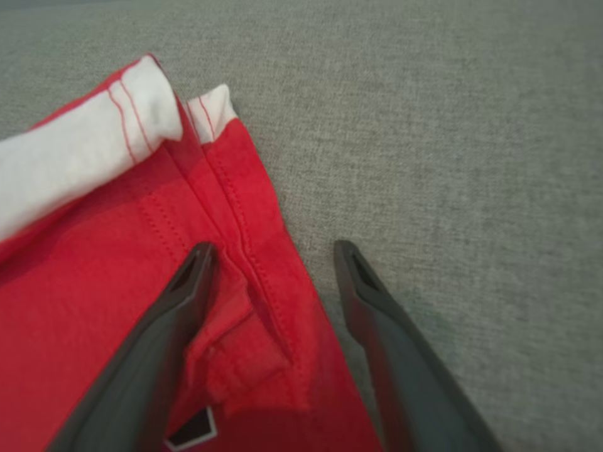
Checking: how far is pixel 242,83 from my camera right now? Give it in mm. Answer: about 137 mm
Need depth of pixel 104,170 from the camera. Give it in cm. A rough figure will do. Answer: about 9 cm
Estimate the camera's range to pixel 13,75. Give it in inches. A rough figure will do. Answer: about 6 in
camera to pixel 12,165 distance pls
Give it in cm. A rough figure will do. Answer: about 9 cm
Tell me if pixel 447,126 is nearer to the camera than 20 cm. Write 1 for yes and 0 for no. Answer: 1
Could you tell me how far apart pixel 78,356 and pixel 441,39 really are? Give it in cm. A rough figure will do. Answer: about 19 cm
